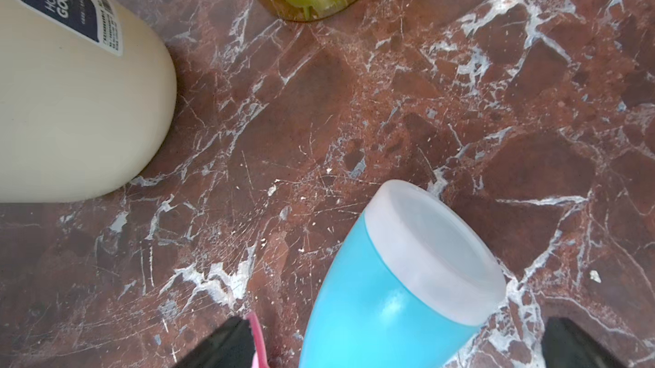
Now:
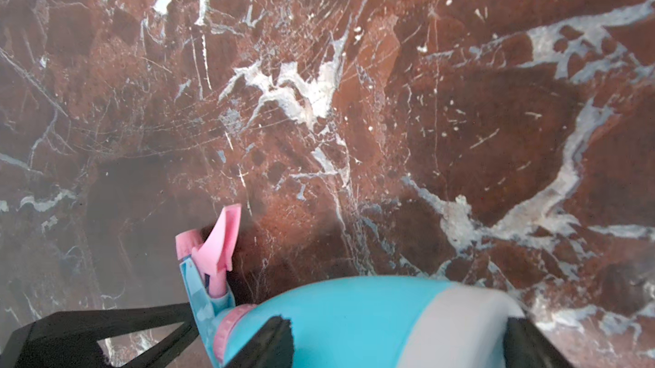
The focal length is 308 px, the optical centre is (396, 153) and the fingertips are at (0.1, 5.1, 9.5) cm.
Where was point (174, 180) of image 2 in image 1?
out of view
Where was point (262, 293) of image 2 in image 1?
out of view
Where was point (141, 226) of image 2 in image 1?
out of view
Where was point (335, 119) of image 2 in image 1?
[249, 299]
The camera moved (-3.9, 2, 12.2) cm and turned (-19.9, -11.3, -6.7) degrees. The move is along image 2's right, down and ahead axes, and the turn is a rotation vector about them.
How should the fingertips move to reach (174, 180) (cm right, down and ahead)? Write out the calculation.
In image 1: out of view, so can't triangulate
Depth ≈ 21.6 cm
Right of the camera = (x − centre x) × depth / focal length = (174 − 396) × 21.6 / 308 = -15.6 cm
Down from the camera = (y − centre y) × depth / focal length = (180 − 153) × 21.6 / 308 = 1.9 cm
Offset = (right, down, depth) − fingertips = (-15.6, 1.9, 21.6) − (0.1, 5.1, 9.5) = (-15.7, -3.2, 12.1) cm
Between the fingers? no
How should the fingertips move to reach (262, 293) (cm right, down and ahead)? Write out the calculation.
In image 1: out of view, so can't triangulate
Depth ≈ 19.2 cm
Right of the camera ≈ -8.3 cm
Down from the camera ≈ 8.1 cm
Offset = (right, down, depth) − fingertips = (-8.3, 8.1, 19.2) − (0.1, 5.1, 9.5) = (-8.4, 3.0, 9.7) cm
Between the fingers? no
